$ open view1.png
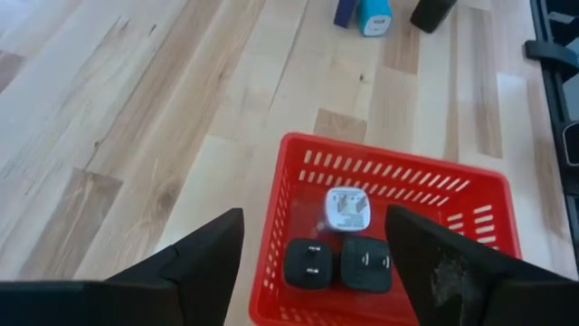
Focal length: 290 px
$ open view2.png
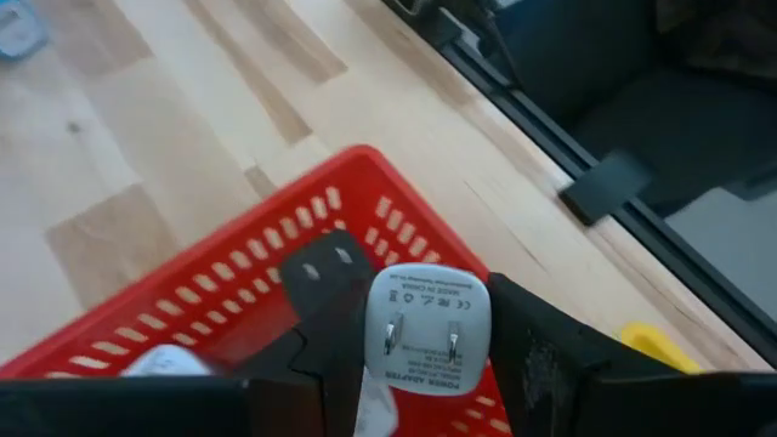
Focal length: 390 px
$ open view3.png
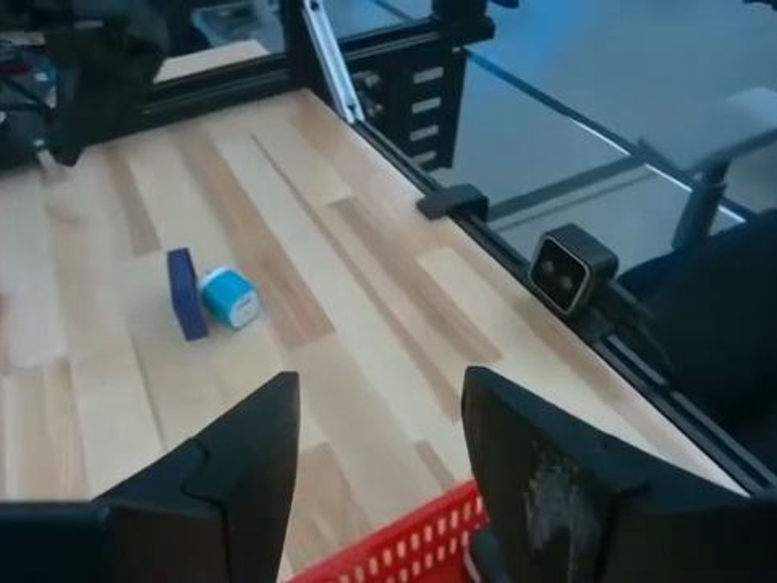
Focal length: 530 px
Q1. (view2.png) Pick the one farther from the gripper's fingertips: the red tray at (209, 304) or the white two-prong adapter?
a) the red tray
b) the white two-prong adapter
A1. a

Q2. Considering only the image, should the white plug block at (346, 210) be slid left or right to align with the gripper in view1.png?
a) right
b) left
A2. b

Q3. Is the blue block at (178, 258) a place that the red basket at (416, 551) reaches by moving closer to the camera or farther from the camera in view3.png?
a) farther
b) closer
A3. a

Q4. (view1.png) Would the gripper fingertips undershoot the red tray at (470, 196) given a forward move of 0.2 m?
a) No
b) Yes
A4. a

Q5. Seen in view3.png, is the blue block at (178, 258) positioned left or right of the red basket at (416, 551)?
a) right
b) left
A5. b

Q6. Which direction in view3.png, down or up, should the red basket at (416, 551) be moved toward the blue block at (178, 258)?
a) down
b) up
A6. b

